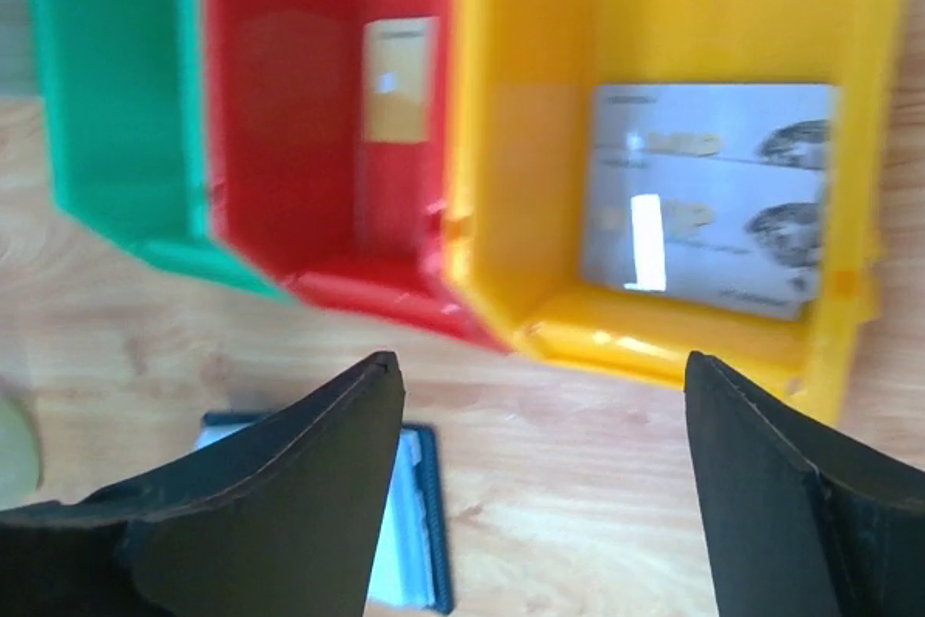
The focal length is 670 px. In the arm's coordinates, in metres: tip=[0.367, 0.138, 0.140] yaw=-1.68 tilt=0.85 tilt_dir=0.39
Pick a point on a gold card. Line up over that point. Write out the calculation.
Gold card: pixel (400, 44)
Spot straight below the gripper: (679, 296)
Offset right in the image ≈ -0.131 m
Offset up in the image ≈ 0.106 m
Image right, in the arm's axes = (cos(yaw), sin(yaw)) = (cos(-1.68), sin(-1.68)) = (-0.109, -0.994)
Image up, in the arm's axes = (-sin(yaw), cos(yaw)) = (0.994, -0.109)
Move = offset right × image right + offset up × image up = -0.131 × (-0.109, -0.994) + 0.106 × (0.994, -0.109) = (0.120, 0.119) m
Goal = tip + move = (0.367, 0.138) + (0.120, 0.119) = (0.487, 0.257) m
Length of the move = √(0.120² + 0.119²) = 0.169 m
Lined up to begin with (within 0.02 m)? 0.169 ≥ 0.02, so no
